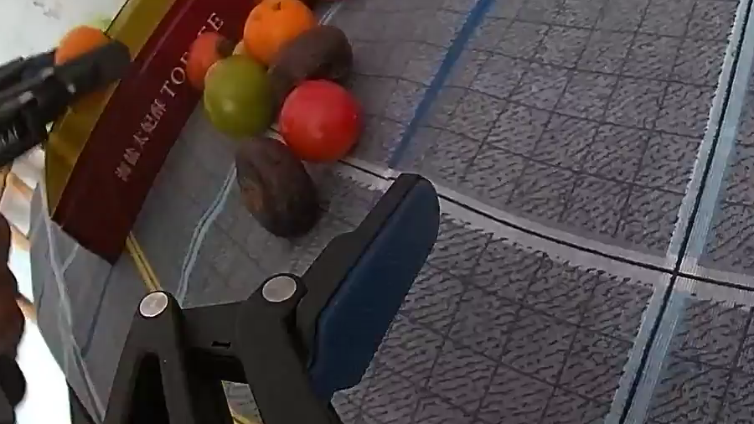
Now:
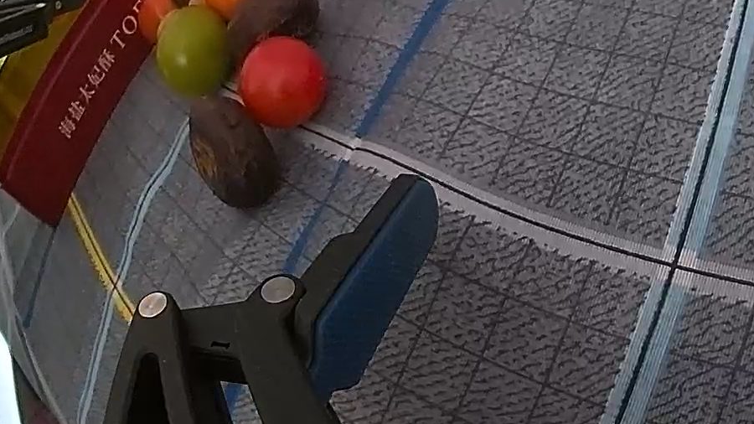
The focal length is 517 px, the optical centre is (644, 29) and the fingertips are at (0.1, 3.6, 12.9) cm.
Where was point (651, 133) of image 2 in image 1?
[655, 149]
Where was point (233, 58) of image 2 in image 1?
[275, 102]
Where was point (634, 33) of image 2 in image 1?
[640, 55]
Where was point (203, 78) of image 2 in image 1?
[249, 122]
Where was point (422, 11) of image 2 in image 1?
[446, 48]
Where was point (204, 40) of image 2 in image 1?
[248, 87]
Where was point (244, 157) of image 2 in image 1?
[286, 191]
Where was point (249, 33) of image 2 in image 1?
[288, 78]
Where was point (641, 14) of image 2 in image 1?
[647, 36]
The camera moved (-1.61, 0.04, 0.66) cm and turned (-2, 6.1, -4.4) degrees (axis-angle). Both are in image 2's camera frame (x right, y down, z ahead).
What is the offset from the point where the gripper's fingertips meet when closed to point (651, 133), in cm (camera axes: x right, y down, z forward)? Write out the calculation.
Same point in image 1: (655, 149)
Lens distortion: small
Without the rotation = (655, 149) rotated by (2, -6.1, 4.4) degrees = (591, 129)
Parallax in x = 591 - 651 = -60 px
Pixels from centre = 591 - 644 = -53 px
Depth = (focal length × move right - pixels from centre × move ahead) / parallax = (517 × (-1.61) - (-53) × 0.66) / (-60) = (-832.37 - (-34.98)) / (-60) = -797.39 / (-60) = 13.3 cm
Right of the camera = (x - centre x) × depth / focal length = (651 - 644) × 13.3 / 517 = 0.2 cm
Down from the camera = (y - centre y) × depth / focal length = (133 - 29) × 13.3 / 517 = 2.7 cm
From the fingertips = (right, down, depth) - fingertips = (0.2, 2.7, 13.3) - (0.1, 3.6, 12.9) = (0.1, -0.9, 0.4) cm
Would the fingertips close on that exact spot? maybe
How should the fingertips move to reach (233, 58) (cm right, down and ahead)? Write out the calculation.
Same point in image 1: (275, 102)
Lens distortion: too large to triangulate
Depth ≈ 14.9 cm
Right of the camera ≈ -15.5 cm
Down from the camera ≈ 1.1 cm
From the fingertips = (right, down, depth) - fingertips = (-15.5, 1.1, 14.9) - (0.1, 3.6, 12.9) = (-15.6, -2.5, 2.0) cm
Would the fingertips close on that exact spot? no
